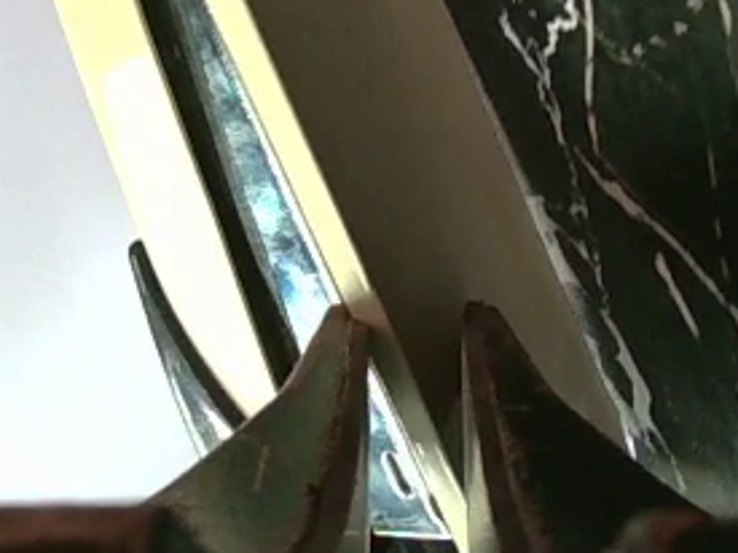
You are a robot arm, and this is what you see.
- In terms of distance from the camera, by what margin does the surface at <462, 6> exceed the surface at <277, 414>?
- About 4.0 cm further away.
- What's the 3D distance the surface at <387, 127> to the surface at <543, 433>?
- That's roughly 5.3 cm.
- What's the distance from my viewpoint to the surface at <9, 455>?
- Roughly 77.2 cm from the viewpoint.
- How far does the camera sit from the surface at <387, 127>?
- Maybe 13.5 cm.
- Check: the surface at <379, 245> nearer than 9 cm to camera? Reply YES or NO.
- NO
- From this vantage point, how far off is the surface at <487, 114>?
- I'd estimate 14.6 cm.
- What's the straight distance from the surface at <379, 245> over to the surface at <277, 414>?
- roughly 3.6 cm
- Range to the surface at <543, 433>?
- 9.6 cm, roughly.
